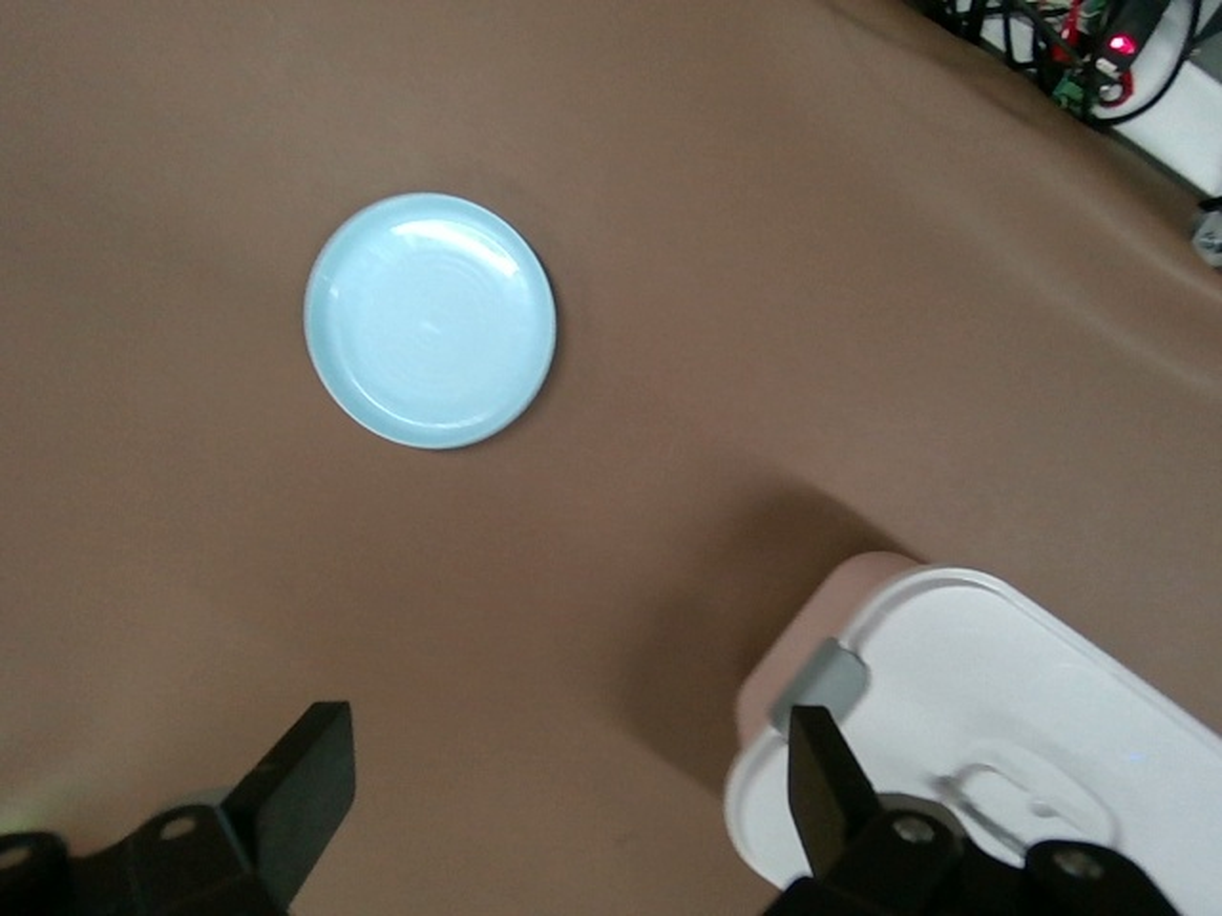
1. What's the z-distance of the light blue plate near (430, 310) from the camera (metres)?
Roughly 0.557 metres.
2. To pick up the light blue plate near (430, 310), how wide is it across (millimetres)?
186 millimetres, roughly.
